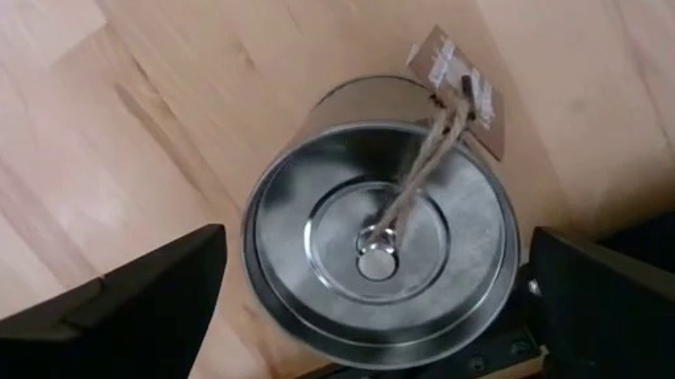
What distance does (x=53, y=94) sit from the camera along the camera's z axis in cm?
20.2

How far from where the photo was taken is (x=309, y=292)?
12.8 cm

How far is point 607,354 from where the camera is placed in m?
0.08

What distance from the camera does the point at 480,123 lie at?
0.364ft

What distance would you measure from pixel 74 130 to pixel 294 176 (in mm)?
153

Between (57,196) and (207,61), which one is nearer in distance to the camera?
(207,61)

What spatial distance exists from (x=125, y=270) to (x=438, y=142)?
2.84 inches

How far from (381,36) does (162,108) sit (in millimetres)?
105

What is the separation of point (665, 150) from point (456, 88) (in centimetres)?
12.8

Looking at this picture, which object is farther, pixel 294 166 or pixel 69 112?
pixel 69 112

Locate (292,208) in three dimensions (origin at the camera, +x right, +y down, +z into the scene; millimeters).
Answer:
(-12, 5, 117)

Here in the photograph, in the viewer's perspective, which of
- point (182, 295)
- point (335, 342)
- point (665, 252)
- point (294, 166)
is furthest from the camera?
point (665, 252)

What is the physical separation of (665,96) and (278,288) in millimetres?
173

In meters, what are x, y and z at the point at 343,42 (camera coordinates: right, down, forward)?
(0.003, -0.062, 0.178)

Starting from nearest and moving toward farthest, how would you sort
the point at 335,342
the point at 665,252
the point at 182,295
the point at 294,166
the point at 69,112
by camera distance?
the point at 182,295, the point at 294,166, the point at 335,342, the point at 665,252, the point at 69,112

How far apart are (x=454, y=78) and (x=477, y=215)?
0.127 feet

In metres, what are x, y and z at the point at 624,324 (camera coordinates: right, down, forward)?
(0.051, 0.024, 0.076)

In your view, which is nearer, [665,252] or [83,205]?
[665,252]

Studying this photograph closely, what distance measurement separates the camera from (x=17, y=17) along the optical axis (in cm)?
19.0

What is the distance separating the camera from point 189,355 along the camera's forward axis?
88mm

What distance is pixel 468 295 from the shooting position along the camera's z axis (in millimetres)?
121

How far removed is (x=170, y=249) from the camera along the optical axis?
8.9cm

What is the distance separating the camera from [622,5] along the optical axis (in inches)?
6.35
